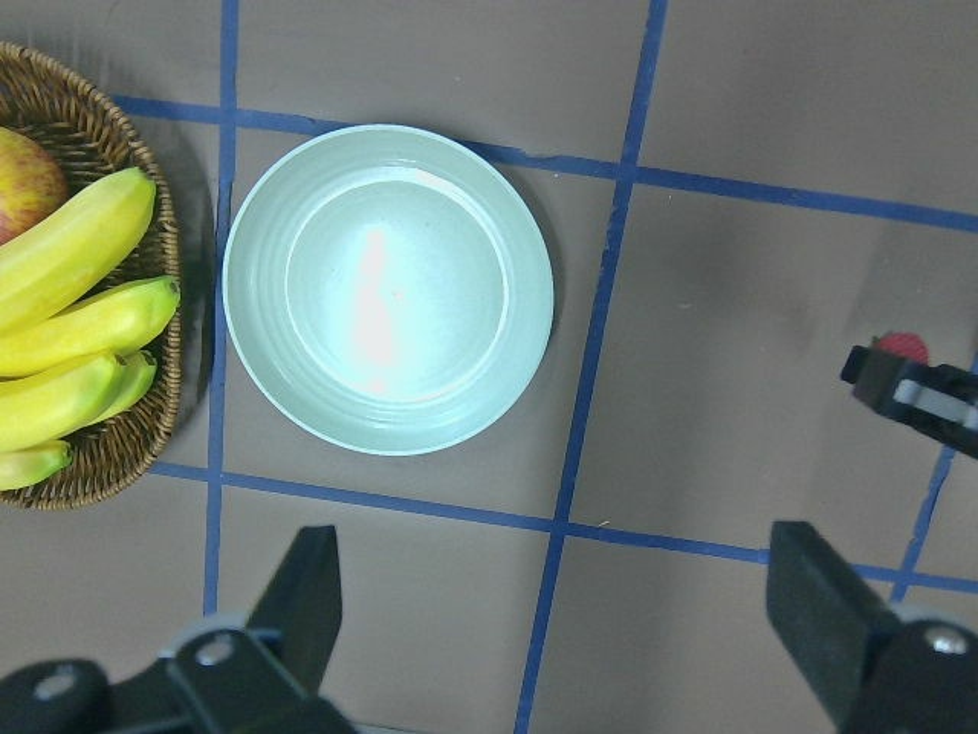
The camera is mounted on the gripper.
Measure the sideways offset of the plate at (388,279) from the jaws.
Left 8.7 cm.
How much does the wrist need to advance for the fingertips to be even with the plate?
Approximately 29.1 cm.
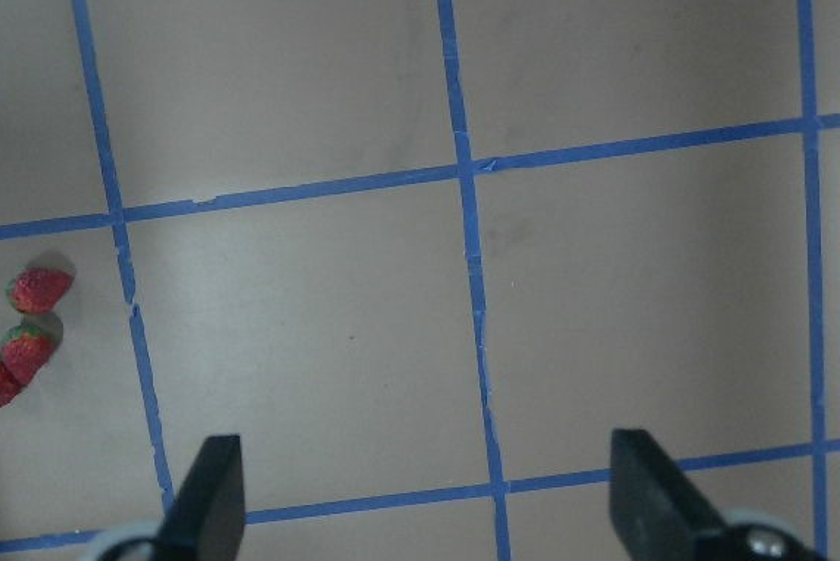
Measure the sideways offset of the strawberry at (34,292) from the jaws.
Left 24.0 cm.
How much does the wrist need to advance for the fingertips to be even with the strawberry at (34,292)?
Approximately 29.0 cm.
